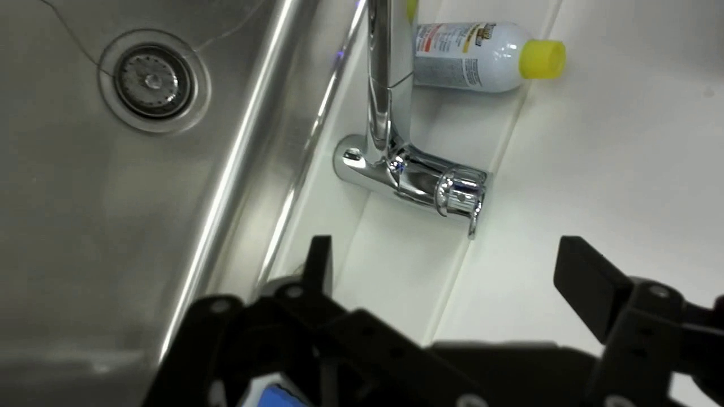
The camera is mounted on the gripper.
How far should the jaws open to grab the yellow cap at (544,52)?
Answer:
approx. 3.9 cm
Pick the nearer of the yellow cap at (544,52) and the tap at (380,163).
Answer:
the yellow cap
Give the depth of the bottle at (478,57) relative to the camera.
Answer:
approx. 39.4 cm
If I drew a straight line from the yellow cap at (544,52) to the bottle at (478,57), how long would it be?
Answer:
approx. 5.8 cm
